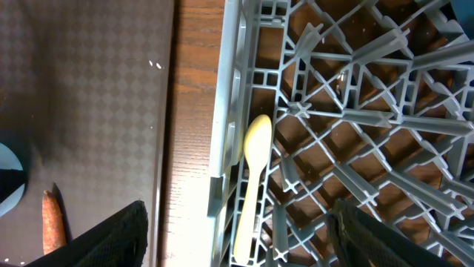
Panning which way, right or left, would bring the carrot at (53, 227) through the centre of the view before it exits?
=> left
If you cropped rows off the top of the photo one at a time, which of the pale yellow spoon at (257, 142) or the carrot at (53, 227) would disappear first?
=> the pale yellow spoon
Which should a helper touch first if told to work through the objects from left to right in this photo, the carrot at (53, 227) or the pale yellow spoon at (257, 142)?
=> the carrot
